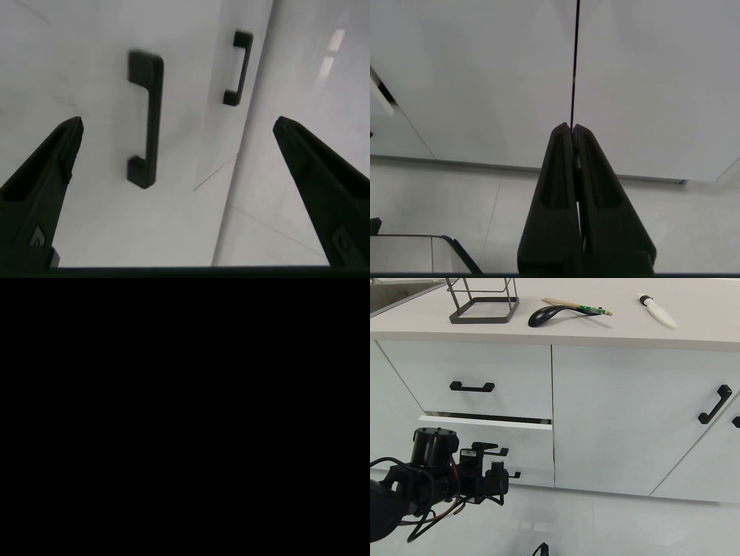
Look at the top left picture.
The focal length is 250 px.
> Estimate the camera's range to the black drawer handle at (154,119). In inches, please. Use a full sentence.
The black drawer handle at (154,119) appears at a camera distance of 8.0 inches.
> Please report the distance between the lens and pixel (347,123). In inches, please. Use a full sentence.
The range from the camera to pixel (347,123) is 18.4 inches.
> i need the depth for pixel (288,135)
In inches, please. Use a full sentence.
The estimated depth of pixel (288,135) from the camera is 4.7 inches.
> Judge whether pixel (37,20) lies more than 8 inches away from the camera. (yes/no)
no
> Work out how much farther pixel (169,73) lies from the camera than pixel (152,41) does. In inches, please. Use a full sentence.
Relative to pixel (152,41), pixel (169,73) is further back by 1.3 inches.
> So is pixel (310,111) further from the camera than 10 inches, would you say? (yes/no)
yes
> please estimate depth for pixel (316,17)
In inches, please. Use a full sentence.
The image puts pixel (316,17) at a depth of 17.8 inches.
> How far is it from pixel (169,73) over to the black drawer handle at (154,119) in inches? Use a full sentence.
Measured in 3D, the distance from pixel (169,73) to the black drawer handle at (154,119) is 2.2 inches.
